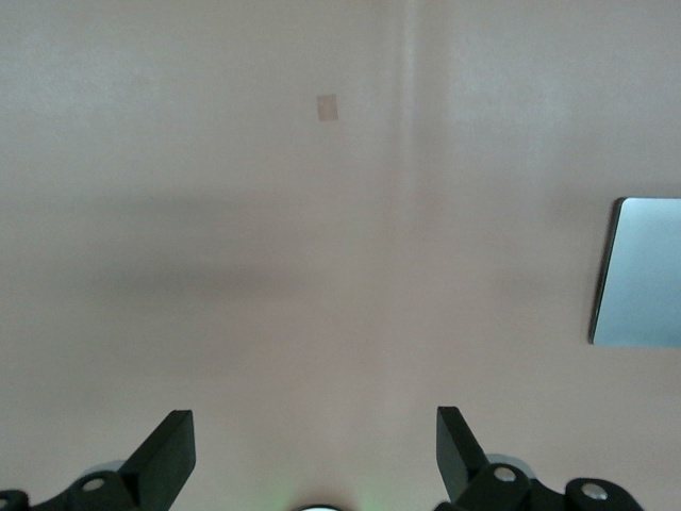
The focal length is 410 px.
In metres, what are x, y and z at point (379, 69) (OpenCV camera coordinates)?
(0.042, -0.225, 0.486)

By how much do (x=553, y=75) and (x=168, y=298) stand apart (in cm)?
56.9

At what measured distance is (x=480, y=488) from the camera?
0.327 ft

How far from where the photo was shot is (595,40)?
1.561ft

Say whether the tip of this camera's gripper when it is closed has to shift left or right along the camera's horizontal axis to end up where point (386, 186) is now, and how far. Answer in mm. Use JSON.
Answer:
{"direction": "right", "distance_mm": 65}

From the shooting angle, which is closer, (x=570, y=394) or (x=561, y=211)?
(x=561, y=211)

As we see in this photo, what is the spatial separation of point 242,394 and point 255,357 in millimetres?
67

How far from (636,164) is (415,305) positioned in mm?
331

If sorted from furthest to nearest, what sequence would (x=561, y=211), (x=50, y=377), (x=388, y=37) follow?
1. (x=50, y=377)
2. (x=561, y=211)
3. (x=388, y=37)

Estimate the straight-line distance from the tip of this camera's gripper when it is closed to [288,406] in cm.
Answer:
48.5

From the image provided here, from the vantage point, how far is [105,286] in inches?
22.22

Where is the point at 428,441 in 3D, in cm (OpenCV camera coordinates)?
(13.1, 28.0, 63.5)

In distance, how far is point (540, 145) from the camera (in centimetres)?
50.9

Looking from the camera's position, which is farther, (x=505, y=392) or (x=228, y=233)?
(x=505, y=392)

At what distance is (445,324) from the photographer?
578 millimetres

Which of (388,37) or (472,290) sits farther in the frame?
(472,290)

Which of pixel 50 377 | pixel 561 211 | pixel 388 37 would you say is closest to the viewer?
pixel 388 37

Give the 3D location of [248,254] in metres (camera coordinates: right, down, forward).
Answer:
(-0.127, -0.007, 0.550)

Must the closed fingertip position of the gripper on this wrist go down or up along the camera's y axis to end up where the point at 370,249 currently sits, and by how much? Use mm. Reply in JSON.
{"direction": "up", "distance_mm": 76}

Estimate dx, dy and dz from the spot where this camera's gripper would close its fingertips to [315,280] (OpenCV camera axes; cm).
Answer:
(-2.8, -3.5, 39.6)

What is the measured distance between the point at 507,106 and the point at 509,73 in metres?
0.037

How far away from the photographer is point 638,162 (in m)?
0.515

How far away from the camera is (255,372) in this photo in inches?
23.65

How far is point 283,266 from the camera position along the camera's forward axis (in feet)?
1.821

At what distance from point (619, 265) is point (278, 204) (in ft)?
1.512

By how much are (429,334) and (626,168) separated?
1.084 feet

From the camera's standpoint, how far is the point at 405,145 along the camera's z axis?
510 mm
